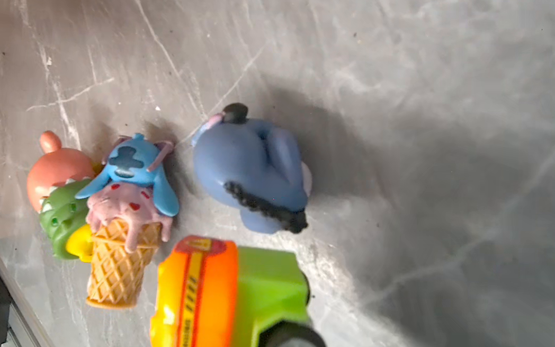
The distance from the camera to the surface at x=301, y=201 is 112 millimeters.
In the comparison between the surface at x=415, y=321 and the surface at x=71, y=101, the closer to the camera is the surface at x=415, y=321.
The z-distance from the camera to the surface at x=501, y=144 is 102 millimeters.
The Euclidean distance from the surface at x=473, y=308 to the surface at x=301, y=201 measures 55 millimeters.
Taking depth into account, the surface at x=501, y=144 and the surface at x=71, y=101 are 244 millimeters apart.
